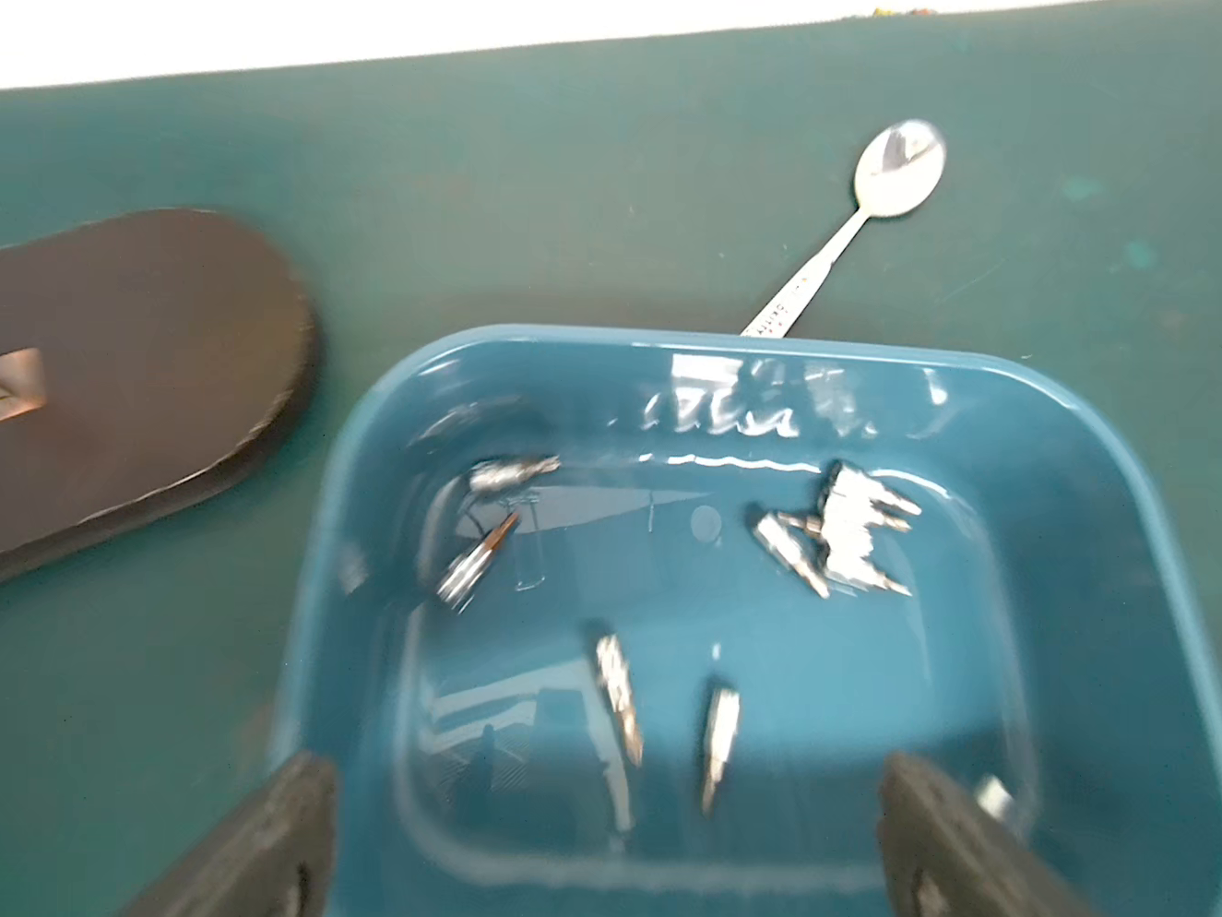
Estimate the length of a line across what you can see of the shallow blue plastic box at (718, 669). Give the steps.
True span ≈ 24.1 cm
Endpoints: (285, 670), (1214, 668)
Span in pixels = √((1214 - 285)² + (670 - 668)²) = 929 px
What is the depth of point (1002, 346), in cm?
27.8
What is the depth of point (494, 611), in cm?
21.8
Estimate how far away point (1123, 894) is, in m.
0.171
